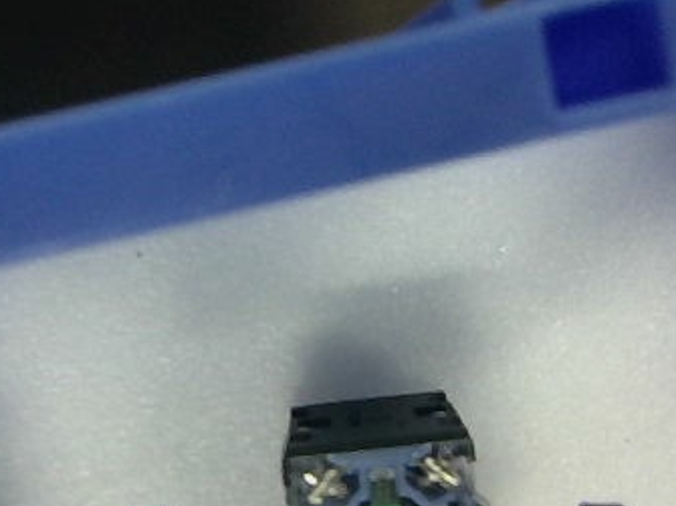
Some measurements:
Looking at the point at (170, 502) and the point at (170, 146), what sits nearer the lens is the point at (170, 146).
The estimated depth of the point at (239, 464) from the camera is 206 mm.
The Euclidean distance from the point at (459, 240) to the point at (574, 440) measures 51 mm.
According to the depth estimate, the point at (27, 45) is 211 mm from the camera.
